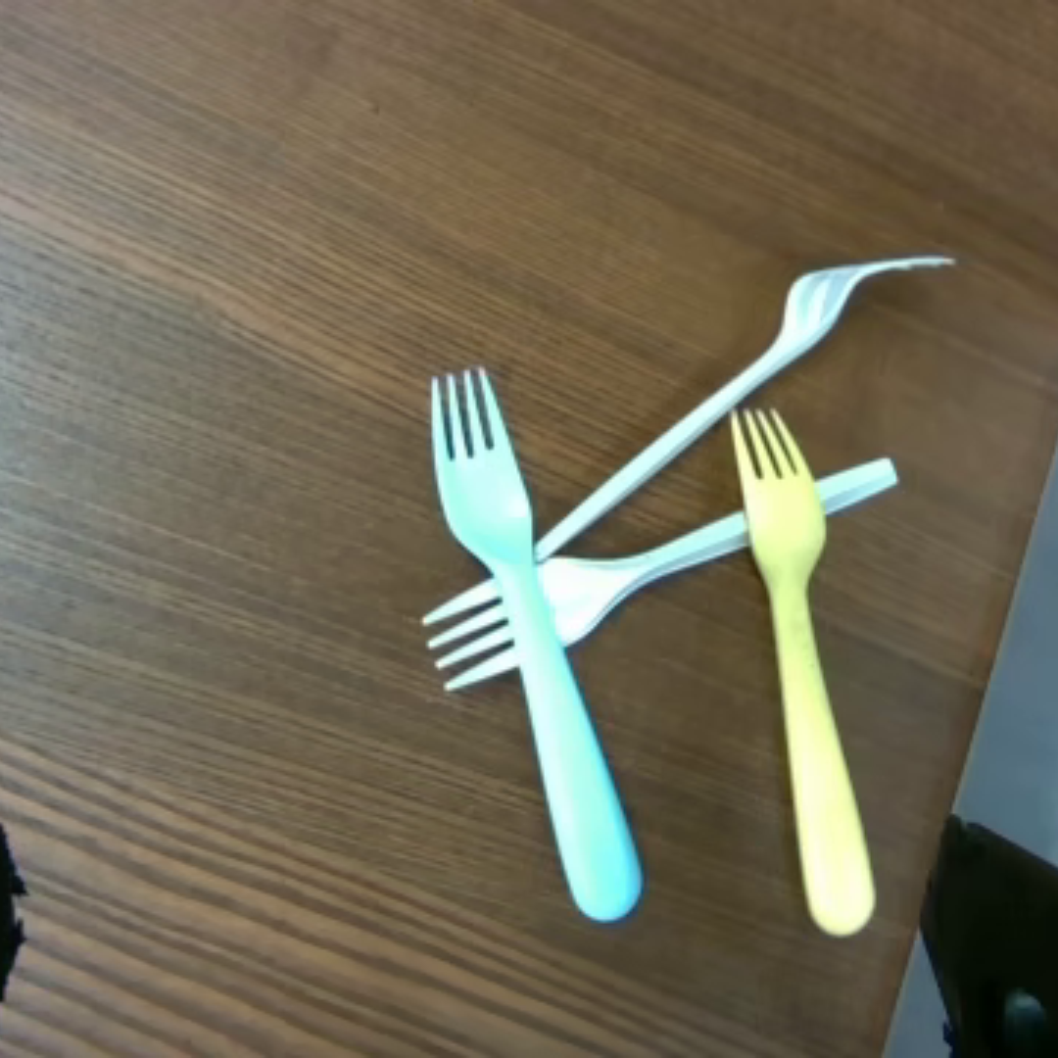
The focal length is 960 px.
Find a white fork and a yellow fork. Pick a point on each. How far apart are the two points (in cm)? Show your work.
White fork: at (586, 583), depth ≈ 27.3 cm
Yellow fork: at (777, 480), depth ≈ 29.0 cm
Difference across the image ≈ 6.7 cm
Depth difference = 29.0 - 27.3 = 1.7 cm
Straight-line distance = sqrt(difference across the image^2 + depth difference^2) = sqrt(6.7^2 + 1.7^2) = 6.9 cm
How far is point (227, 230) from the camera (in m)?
0.271
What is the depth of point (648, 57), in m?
0.308
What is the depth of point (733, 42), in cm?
31.6
